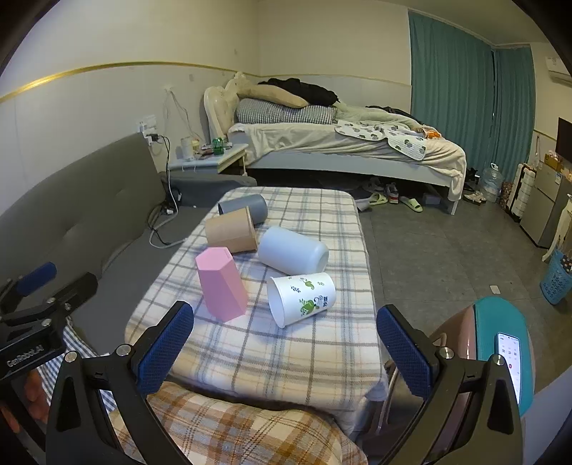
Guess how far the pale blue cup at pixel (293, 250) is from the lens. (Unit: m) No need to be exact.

0.34m

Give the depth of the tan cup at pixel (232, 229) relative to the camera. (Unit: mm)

392mm

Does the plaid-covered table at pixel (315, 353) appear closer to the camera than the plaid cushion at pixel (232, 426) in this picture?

no

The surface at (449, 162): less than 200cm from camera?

yes

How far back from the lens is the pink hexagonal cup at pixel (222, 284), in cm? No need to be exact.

27cm

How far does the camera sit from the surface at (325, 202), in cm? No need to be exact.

61cm

